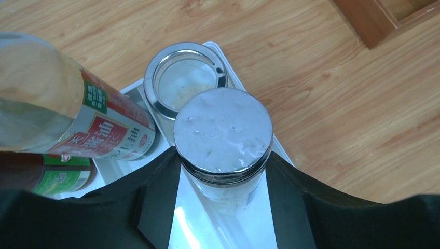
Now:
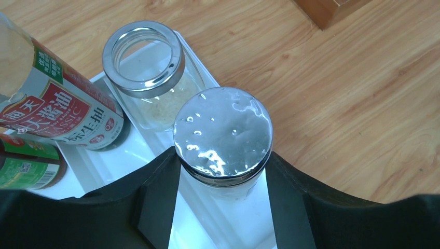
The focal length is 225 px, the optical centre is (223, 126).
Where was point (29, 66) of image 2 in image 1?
[80, 105]
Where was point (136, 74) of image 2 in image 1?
[169, 83]
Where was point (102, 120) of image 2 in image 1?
[137, 138]
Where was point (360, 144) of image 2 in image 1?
[396, 179]
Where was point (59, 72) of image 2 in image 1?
[104, 102]
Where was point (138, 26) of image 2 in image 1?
[181, 48]
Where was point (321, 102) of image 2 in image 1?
[359, 130]
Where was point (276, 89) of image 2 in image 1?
[312, 111]
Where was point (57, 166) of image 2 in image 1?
[88, 172]
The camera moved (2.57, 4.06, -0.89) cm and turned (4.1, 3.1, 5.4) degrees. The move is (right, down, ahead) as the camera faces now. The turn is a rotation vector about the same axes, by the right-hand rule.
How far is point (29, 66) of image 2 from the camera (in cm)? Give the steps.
Same point in image 1: (80, 105)
Lens distortion: small
Without the rotation = (80, 105) rotated by (-4.1, -3.1, -5.4) degrees = (62, 135)
Parallax in y = 135 - 66 = 69 px
Pixels from centre = 135 - 126 = 9 px
Depth = (focal length × move down - pixels from centre × move ahead) / parallax = (225 × 4.06 - 9 × (-0.89)) / 69 = (913.5 - (-8.01)) / 69 = 921.51 / 69 = 13.4 cm
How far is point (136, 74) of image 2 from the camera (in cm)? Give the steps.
Same point in image 1: (169, 83)
Lens distortion: small
Without the rotation = (169, 83) rotated by (-4.1, -3.1, -5.4) degrees = (153, 105)
Parallax in y = 105 - 74 = 31 px
Pixels from centre = 105 - 126 = -21 px
Depth = (focal length × move down - pixels from centre × move ahead) / parallax = (225 × 4.06 - (-21) × (-0.89)) / 31 = (913.5 - 18.69) / 31 = 894.81 / 31 = 28.9 cm
